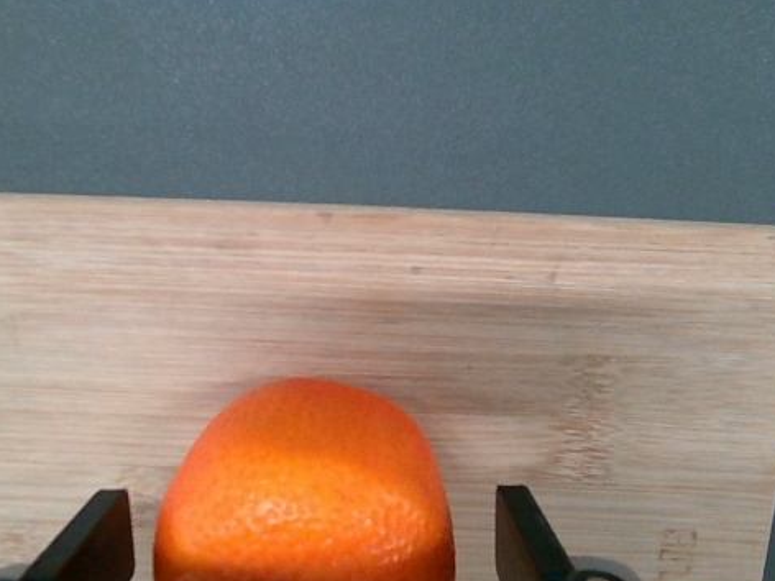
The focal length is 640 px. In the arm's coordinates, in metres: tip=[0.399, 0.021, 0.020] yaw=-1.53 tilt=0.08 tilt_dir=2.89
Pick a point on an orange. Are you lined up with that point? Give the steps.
Orange: at (301, 512)
Where the gripper would land: (316, 529)
Gap right in the picture ≈ 0.001 m
Gap up in the picture ≈ 0.028 m
Picture right, in the arm's axes = (cos(yaw), sin(yaw)) = (cos(-1.53), sin(-1.53)) = (0.041, -0.999)
Picture up, in the arm's axes = (-sin(yaw), cos(yaw)) = (0.999, 0.041)
Move = gap right * picture right + gap up * picture up = 0.001 * (0.041, -0.999) + 0.028 * (0.999, 0.041) = (0.028, 0.000) m
Goal = tip + move = (0.399, 0.021) + (0.028, 0.000) = (0.427, 0.021) m
Length of the move = sqrt(0.028^2 + 0.000^2) = 0.028 m
Lined up (within 0.02 m)? 0.028 >= 0.02, so no
